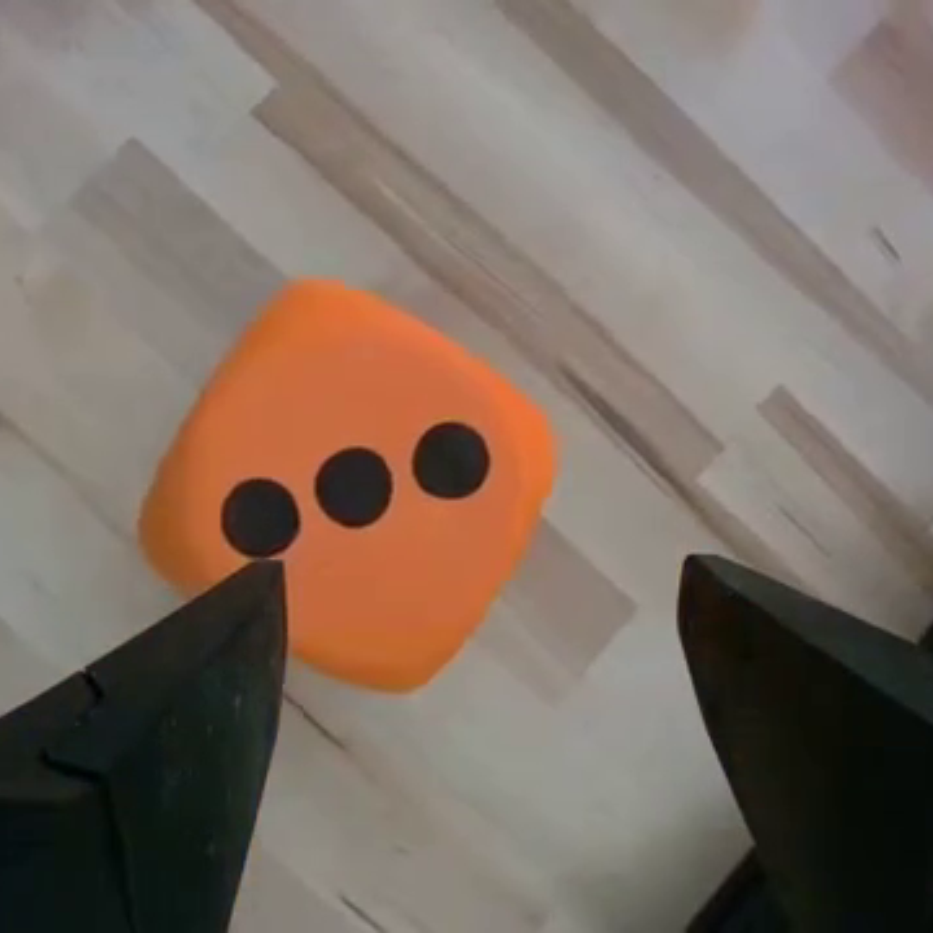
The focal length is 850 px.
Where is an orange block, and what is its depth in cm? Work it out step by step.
Pixel: (356, 467)
Opposite edges: (203, 397), (506, 578)
Span in pixels = sqrt((506 - 203)**2 + (578 - 397)**2) = 353 px
Actual span ~ 7.7 cm
Distance from the camera = focal length * actual span / span in pixels = 850 * 7.7 / 353 = 18.5 cm
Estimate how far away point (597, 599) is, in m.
0.27
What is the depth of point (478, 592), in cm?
18.8
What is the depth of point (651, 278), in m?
0.28
